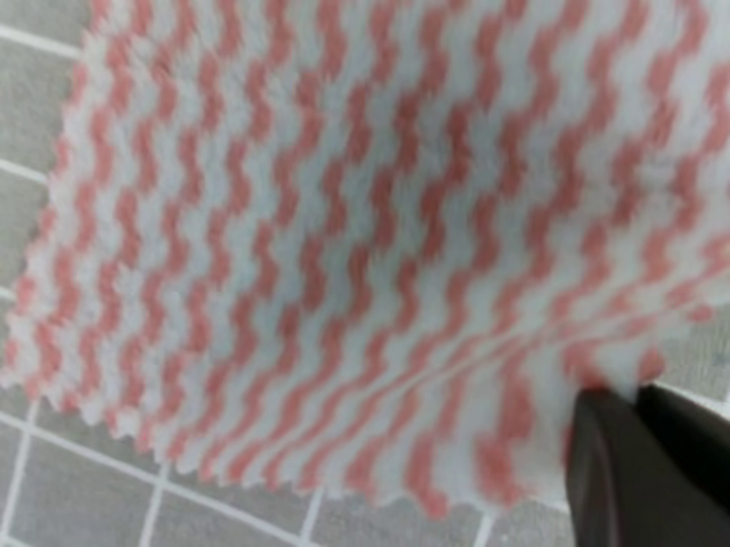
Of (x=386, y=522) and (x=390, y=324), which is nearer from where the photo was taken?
(x=390, y=324)

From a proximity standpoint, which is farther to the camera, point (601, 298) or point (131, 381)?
point (131, 381)

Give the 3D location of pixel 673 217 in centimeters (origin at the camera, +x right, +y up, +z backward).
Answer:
(7.3, 1.8, -16.0)

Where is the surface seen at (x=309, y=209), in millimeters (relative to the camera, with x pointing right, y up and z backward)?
(-11, 21, -176)

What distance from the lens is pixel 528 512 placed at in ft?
0.661

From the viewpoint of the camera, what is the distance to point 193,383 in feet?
0.618

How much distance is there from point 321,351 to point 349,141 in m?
0.054

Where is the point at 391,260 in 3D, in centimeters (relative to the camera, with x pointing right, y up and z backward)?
(1.0, 0.8, -17.5)

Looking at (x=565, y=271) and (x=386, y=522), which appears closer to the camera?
(x=565, y=271)

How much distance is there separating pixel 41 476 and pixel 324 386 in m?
0.116

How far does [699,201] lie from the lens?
0.522ft

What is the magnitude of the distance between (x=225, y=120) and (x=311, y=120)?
22mm

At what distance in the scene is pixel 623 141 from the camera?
0.529ft

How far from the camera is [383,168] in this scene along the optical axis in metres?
0.172

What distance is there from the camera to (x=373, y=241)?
17.5cm

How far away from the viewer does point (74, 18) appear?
0.202 meters

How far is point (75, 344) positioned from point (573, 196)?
5.34 inches

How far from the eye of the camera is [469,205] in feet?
0.553

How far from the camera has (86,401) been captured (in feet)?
0.645

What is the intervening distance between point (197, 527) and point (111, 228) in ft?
0.332

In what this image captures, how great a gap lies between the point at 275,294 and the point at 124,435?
0.076 meters
